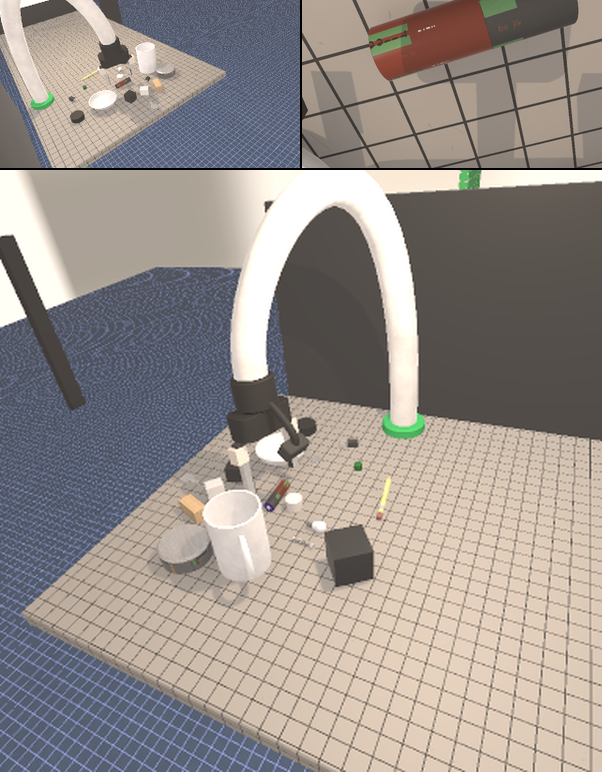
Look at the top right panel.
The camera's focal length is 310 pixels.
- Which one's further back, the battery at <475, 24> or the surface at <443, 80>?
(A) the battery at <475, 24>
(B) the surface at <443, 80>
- (B) the surface at <443, 80>
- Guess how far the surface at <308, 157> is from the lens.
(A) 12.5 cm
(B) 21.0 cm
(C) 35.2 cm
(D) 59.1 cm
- (A) 12.5 cm
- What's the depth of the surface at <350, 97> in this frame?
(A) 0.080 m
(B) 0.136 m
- (B) 0.136 m
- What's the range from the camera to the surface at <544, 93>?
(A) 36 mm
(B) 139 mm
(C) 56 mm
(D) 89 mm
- (B) 139 mm
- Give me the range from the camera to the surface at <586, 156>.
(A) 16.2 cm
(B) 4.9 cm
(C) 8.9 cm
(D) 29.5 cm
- (A) 16.2 cm
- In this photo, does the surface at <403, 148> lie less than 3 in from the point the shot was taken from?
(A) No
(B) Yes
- (A) No
